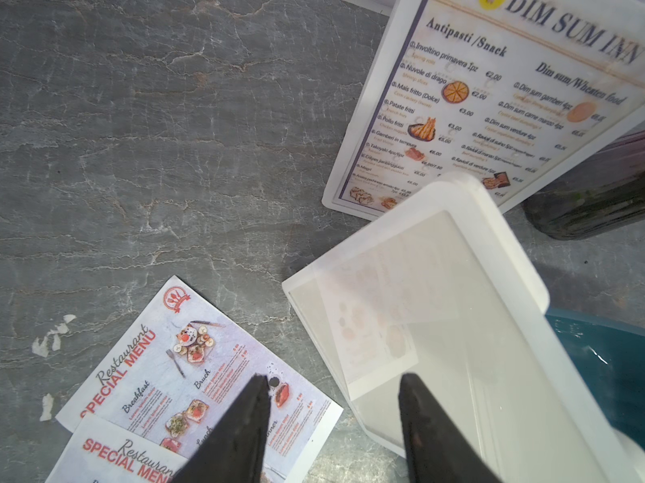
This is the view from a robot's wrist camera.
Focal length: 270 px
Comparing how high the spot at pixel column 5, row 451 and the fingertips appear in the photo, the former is lower.
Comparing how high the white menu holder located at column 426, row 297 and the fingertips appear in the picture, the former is higher.
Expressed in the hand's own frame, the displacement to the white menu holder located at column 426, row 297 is 4.5 cm right, 0.8 cm up and 3.9 cm forward.
